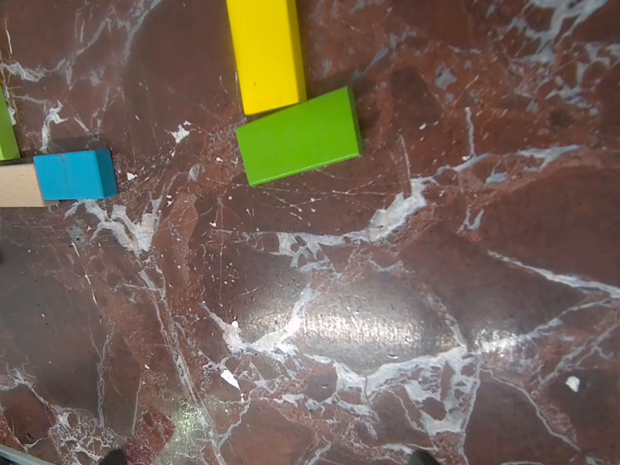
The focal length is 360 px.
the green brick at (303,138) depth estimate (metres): 0.18
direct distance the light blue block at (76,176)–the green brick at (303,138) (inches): 6
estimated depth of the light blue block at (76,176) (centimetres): 24
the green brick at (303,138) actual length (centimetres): 6
